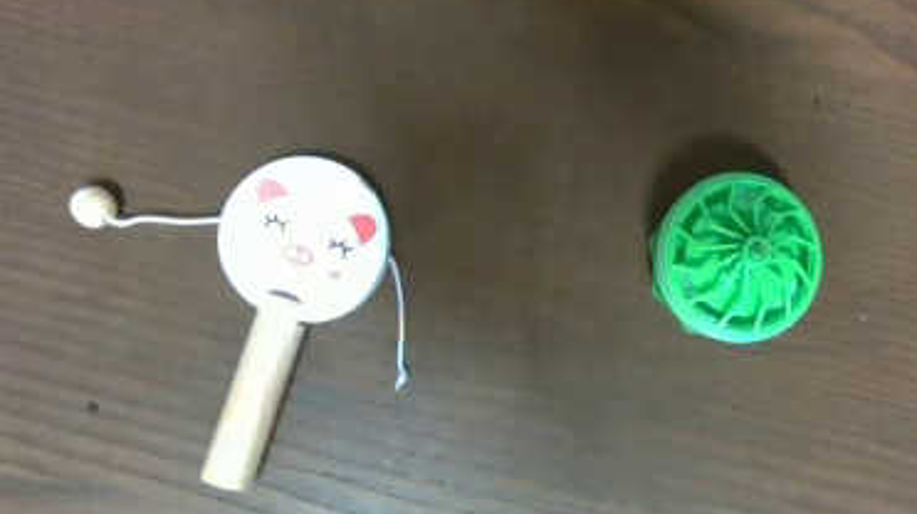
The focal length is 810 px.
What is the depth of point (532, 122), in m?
0.259
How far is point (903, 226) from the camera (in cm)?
27.6
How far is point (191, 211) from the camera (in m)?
0.246
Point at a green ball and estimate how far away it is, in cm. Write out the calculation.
Location: (737, 250)
Edge pixels: (653, 259), (824, 259)
Apparent size = 824 − 653 = 171 px
True size ≈ 5.2 cm
Depth = focal length × true size ÷ apparent size = 810 × 5.2 ÷ 171 = 24.6 cm
